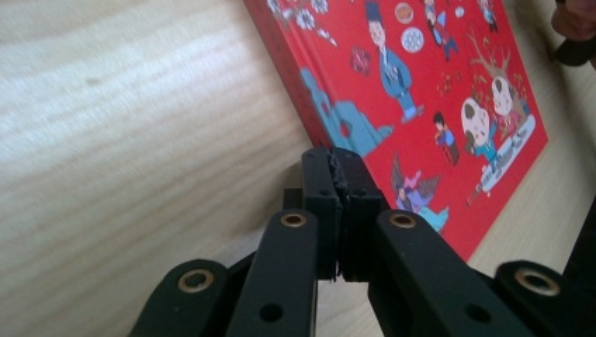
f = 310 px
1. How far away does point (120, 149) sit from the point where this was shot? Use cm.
approx. 7.9 centimeters
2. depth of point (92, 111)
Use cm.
approx. 7.6 centimeters
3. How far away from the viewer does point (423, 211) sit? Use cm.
approx. 12.1 centimeters
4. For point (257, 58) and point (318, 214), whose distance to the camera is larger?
point (257, 58)
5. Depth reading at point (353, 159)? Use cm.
approx. 9.0 centimeters
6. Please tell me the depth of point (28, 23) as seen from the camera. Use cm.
approx. 7.2 centimeters
